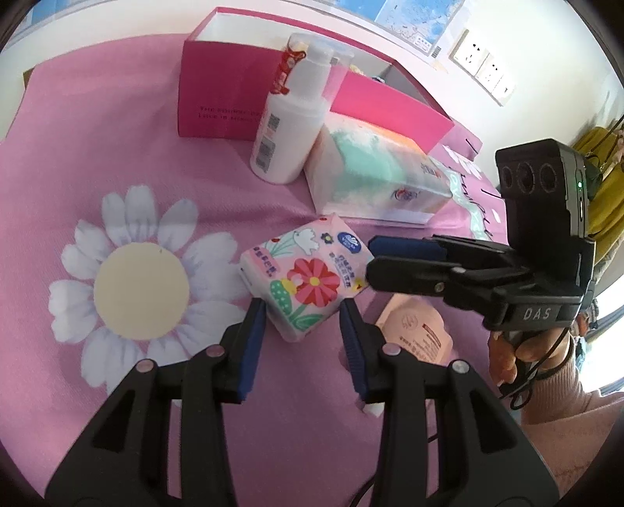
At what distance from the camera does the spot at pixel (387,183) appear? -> That's 6.6 in.
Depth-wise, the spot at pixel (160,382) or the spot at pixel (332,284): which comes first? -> The spot at pixel (160,382) sits closer.
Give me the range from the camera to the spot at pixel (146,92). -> Depth: 7.9 in.
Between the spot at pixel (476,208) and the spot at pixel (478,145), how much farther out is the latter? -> Roughly 7.3 in farther from the camera.
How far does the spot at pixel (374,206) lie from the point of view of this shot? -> 7.4 in or so.
